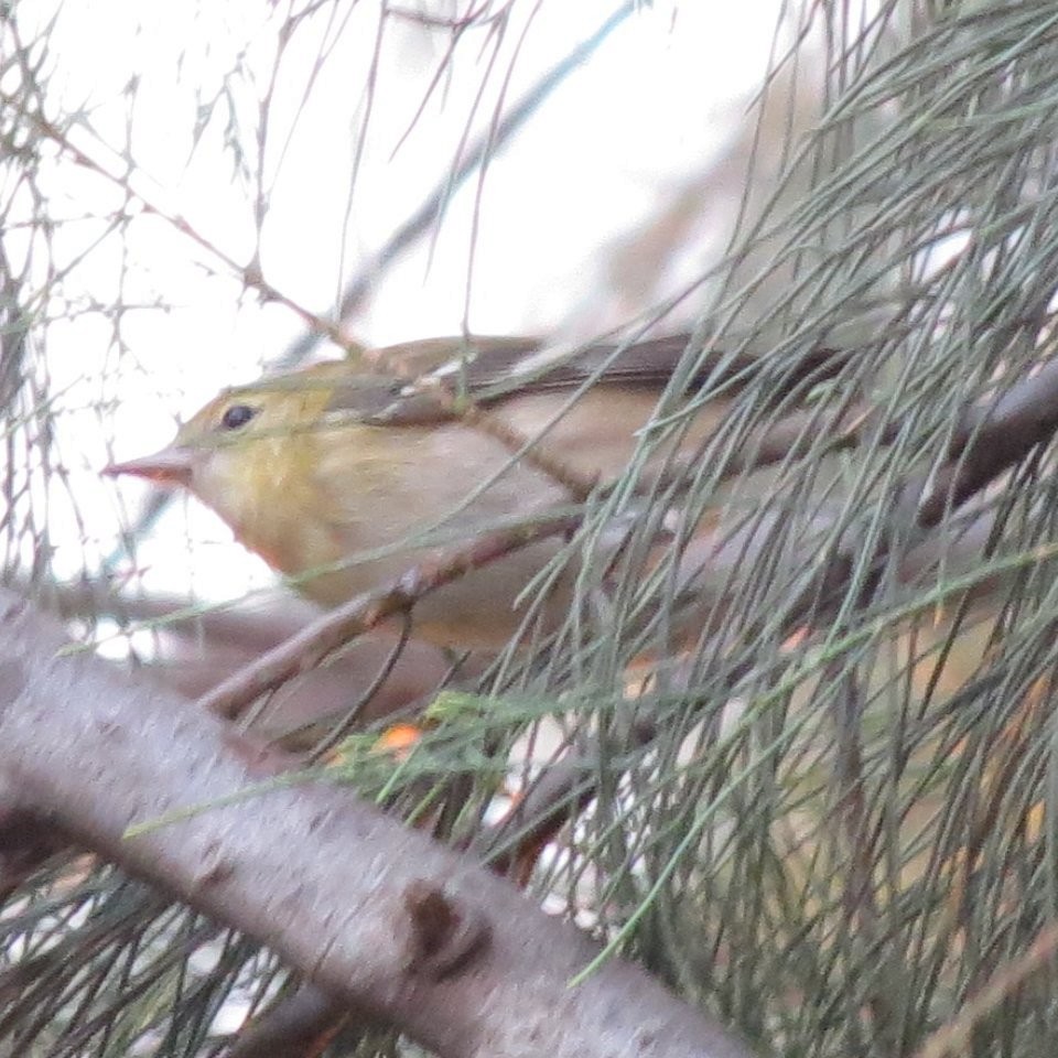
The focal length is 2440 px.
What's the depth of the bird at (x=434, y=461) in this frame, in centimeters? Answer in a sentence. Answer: The bird at (x=434, y=461) sits 36.1 cm from the camera.
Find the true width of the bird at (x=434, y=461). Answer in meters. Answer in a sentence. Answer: To grasp the bird at (x=434, y=461), the gripper must open about 0.045 m.
